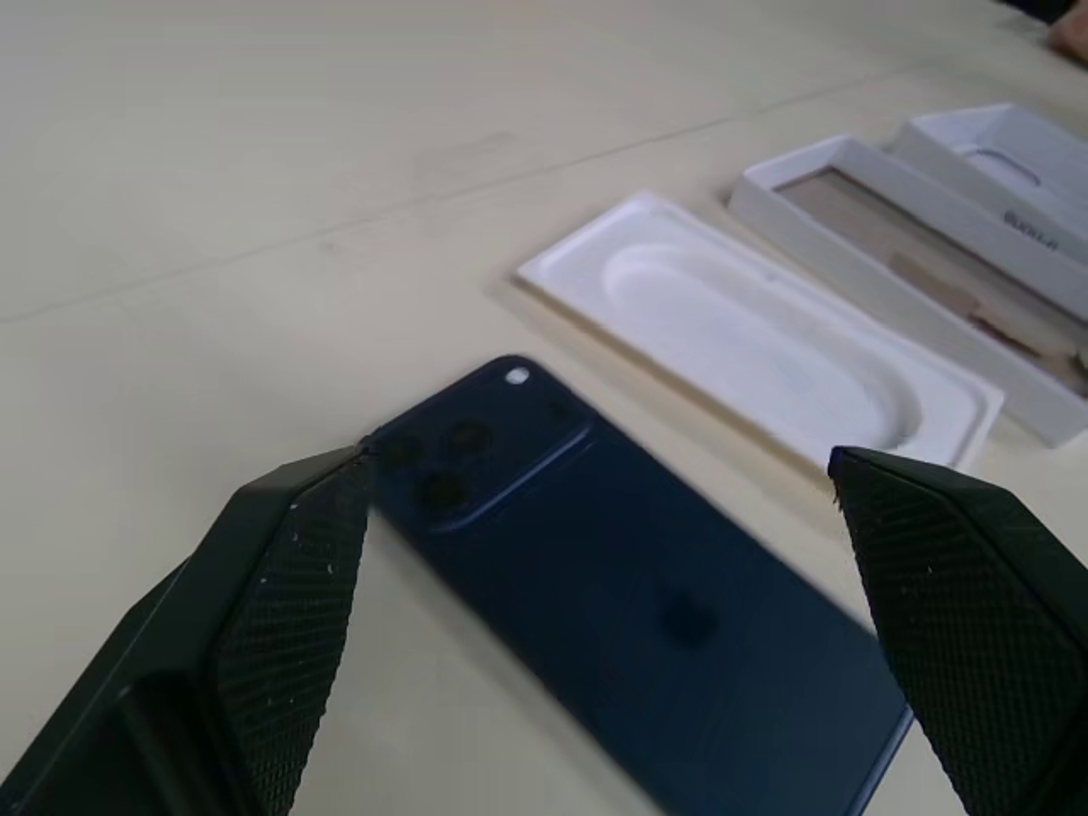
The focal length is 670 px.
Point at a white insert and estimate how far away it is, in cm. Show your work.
Location: (772, 347)
Opposite edges: (571, 236), (967, 460)
Size in pixels = √((967 - 571)² + (460 - 236)²) = 455 px
True size ≈ 17.1 cm
Depth = focal length × true size / size in pixels = 670 × 17.1 / 455 = 25.2 cm
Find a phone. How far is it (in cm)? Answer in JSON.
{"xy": [723, 680], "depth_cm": 16.8}
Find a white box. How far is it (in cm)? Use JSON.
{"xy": [1044, 403], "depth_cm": 24.4}
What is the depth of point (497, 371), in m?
0.22
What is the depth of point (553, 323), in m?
0.25
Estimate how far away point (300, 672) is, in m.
0.07
